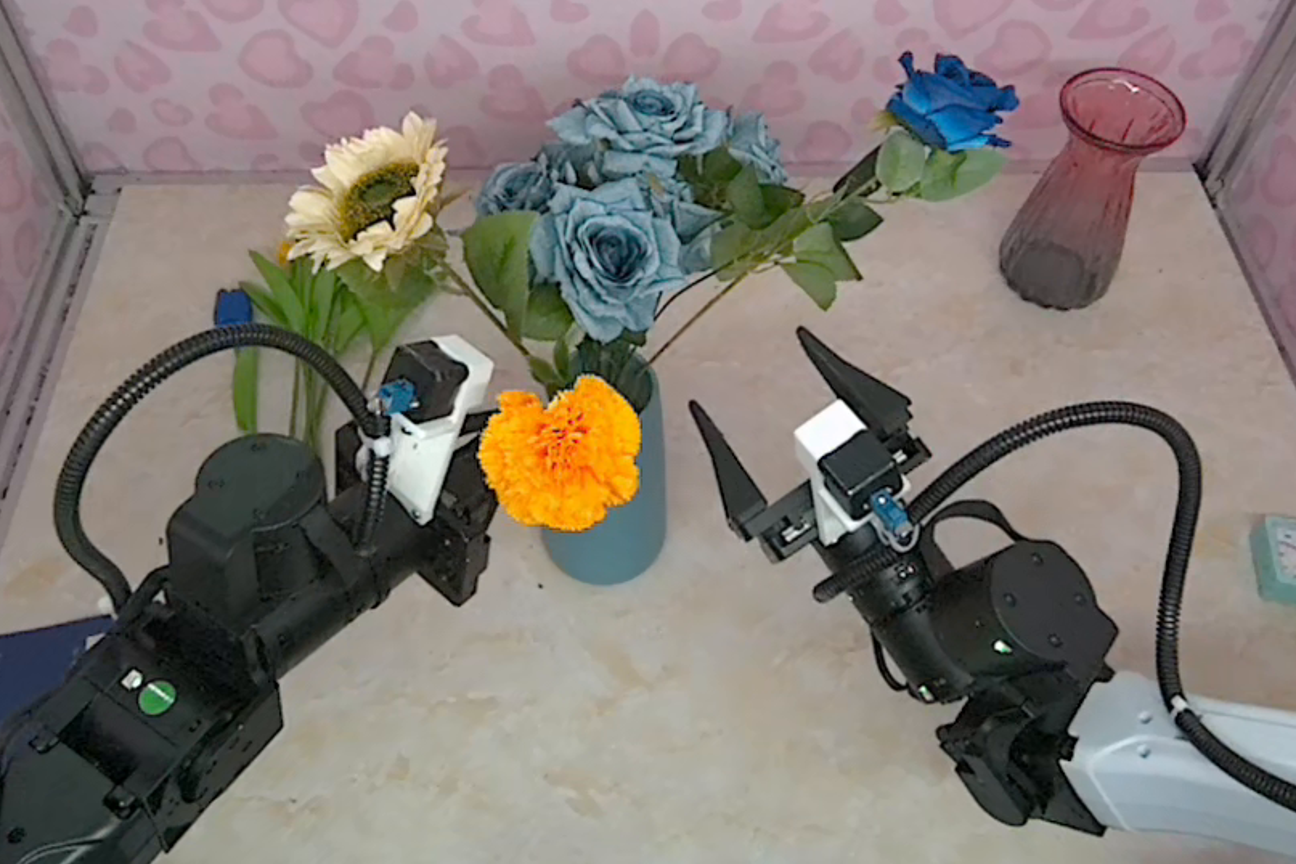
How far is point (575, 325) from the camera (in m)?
0.695
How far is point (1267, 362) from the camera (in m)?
1.090
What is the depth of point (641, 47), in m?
1.149
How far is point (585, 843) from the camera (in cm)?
82.6
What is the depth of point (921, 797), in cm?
84.7
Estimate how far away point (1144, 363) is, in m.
1.082
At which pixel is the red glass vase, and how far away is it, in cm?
(1063, 246), 107.0 cm
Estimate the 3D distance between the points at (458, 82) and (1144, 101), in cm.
61.6
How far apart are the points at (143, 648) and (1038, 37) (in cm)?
96.6
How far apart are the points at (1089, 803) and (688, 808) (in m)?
0.322
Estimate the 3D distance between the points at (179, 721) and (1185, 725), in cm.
45.8
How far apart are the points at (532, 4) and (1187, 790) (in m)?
0.812
